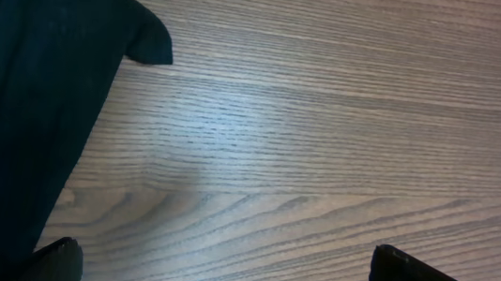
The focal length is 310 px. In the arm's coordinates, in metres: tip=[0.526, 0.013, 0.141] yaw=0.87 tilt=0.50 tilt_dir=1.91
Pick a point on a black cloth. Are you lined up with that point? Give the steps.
Black cloth: pixel (32, 37)
Where the gripper would land: (176, 185)
Offset right in the image: about -0.094 m
Offset up in the image: about 0.100 m
Image right, in the arm's axes = (cos(yaw), sin(yaw)) = (cos(0.87), sin(0.87)) = (0.645, 0.764)
Image up, in the arm's axes = (-sin(yaw), cos(yaw)) = (-0.764, 0.645)
Move = offset right * image right + offset up * image up = -0.094 * (0.645, 0.764) + 0.100 * (-0.764, 0.645) = (-0.137, -0.007) m
Target = tip + move = (0.526, 0.013) + (-0.137, -0.007) = (0.389, 0.006) m
Length of the move = sqrt((-0.137)^2 + (-0.007)^2) = 0.137 m
Lined up (within 0.02 m)? 0.137 >= 0.02, so no
